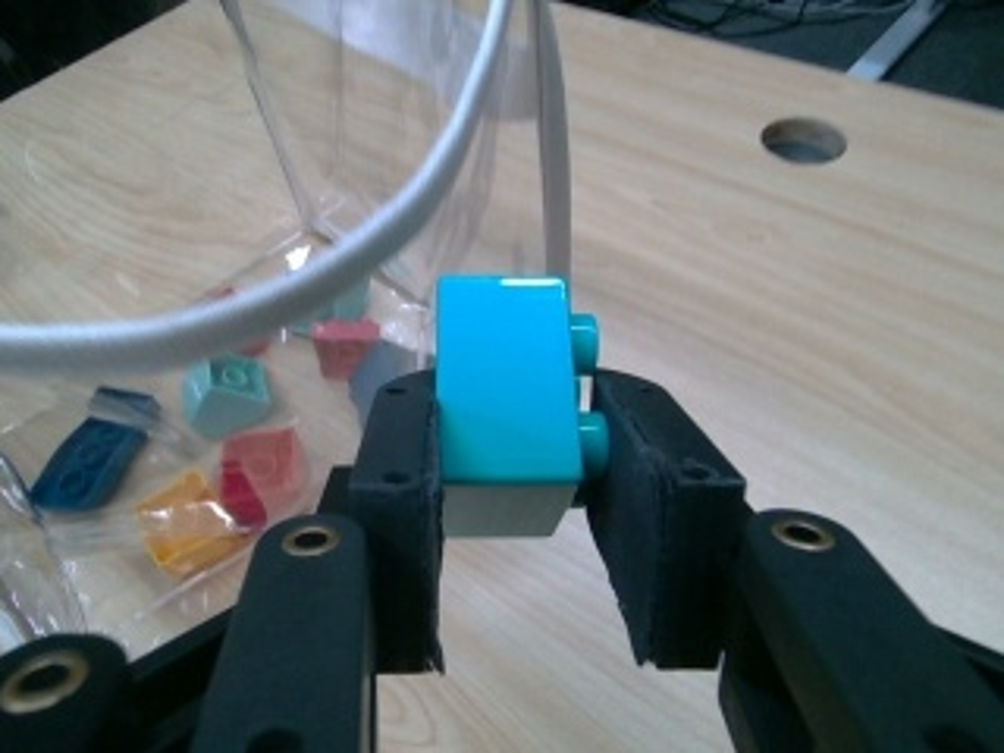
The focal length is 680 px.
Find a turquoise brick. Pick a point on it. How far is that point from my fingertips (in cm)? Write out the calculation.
Where the fingertips would meet: pixel (510, 416), depth ≈ 11.2 cm
Turquoise brick: pixel (506, 396), depth ≈ 9.7 cm
Ahead = object depth − fingertip depth = 9.7 − 11.2 = -1.5 cm
Right of the fingertips ≈ -0.2 cm
Down from the fingertips ≈ -0.4 cm
Straight-line distance = √(ahead² + right² + down²) = √((-1.5)² + (-0.2)² + (-0.4)²) = 1.6 cm
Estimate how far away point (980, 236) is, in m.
0.355
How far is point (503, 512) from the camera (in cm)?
10.0
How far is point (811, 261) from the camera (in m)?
0.356
